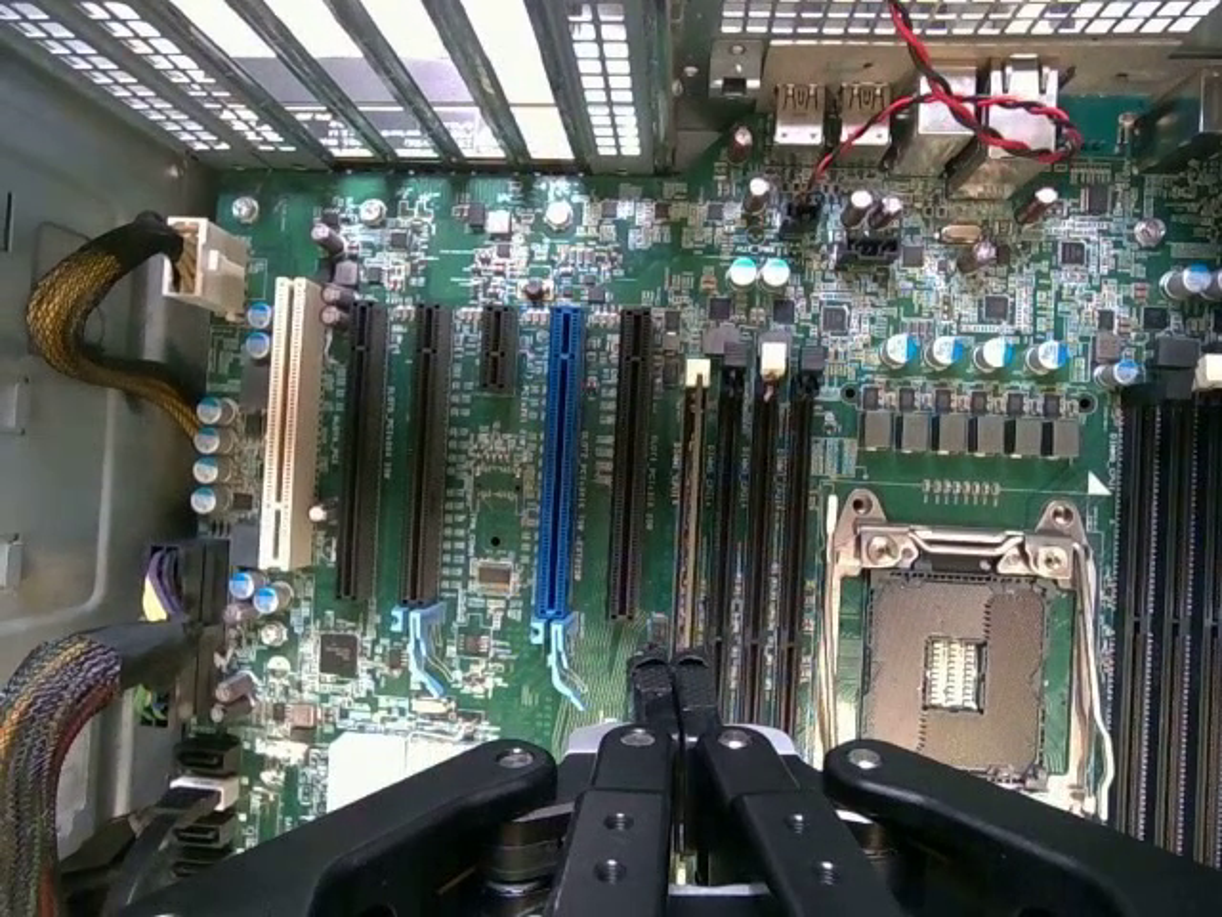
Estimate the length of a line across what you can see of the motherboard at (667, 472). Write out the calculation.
Real size ~ 27.1 cm
Edges: (196, 489), (1122, 456)
Apparent size = sqrt((1122 - 196)**2 + (489 - 456)**2) = 927 px
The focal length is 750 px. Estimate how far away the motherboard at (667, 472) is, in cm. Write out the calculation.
Depth = focal length * real size / apparent size = 750 * 27.1 / 927 = 21.9 cm
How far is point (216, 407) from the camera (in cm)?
22.6
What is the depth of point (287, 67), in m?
0.18
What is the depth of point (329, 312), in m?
0.22
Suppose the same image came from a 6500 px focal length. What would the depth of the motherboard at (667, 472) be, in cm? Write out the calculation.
Depth = focal length * real size / apparent size = 6500 * 27.1 / 927 = 190.0 cm
